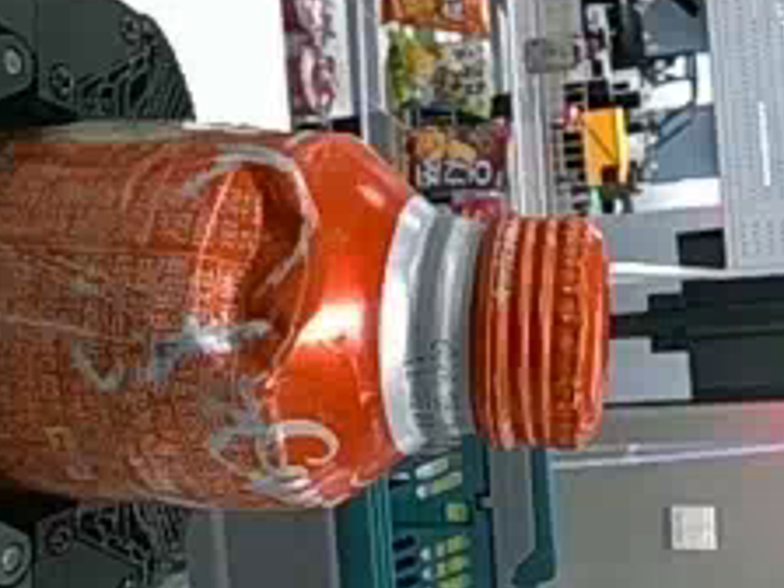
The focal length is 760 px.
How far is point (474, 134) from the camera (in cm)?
151.8
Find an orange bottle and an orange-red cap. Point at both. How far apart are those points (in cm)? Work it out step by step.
Orange bottle: at (173, 313), depth ≈ 11.8 cm
Orange-red cap: at (540, 316), depth ≈ 12.5 cm
Offset across the image ≈ 5.8 cm
Depth offset = 12.5 − 11.8 = 0.7 cm
Distance = √(offset across the image² + depth offset²) = √(5.8² + 0.7²) = 5.8 cm
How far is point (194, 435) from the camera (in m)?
0.122
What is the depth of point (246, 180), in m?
0.122
